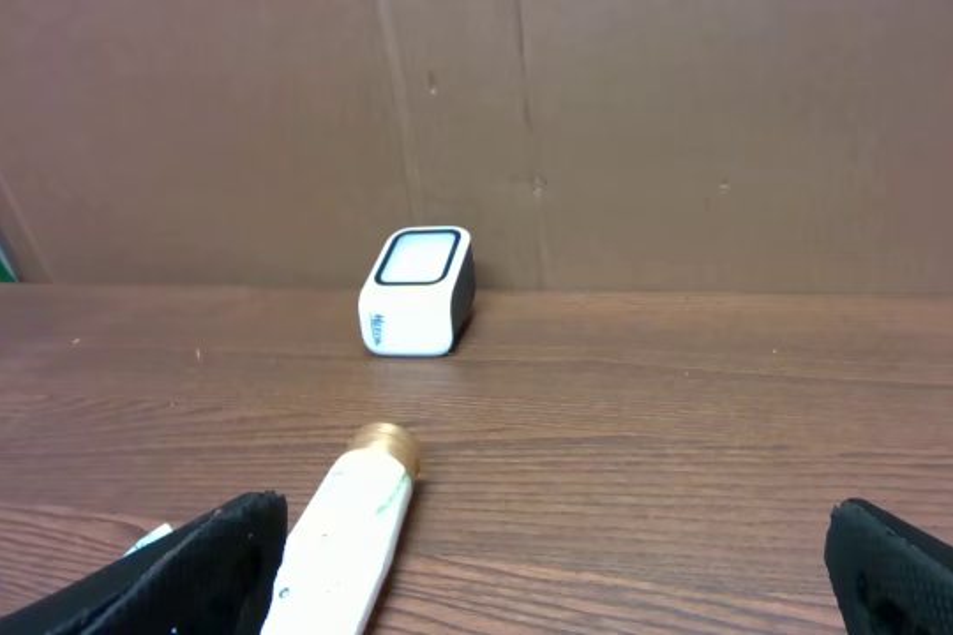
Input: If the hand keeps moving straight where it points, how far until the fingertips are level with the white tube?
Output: approximately 14.1 cm
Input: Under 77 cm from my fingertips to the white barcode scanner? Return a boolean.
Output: true
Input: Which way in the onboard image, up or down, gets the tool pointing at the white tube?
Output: down
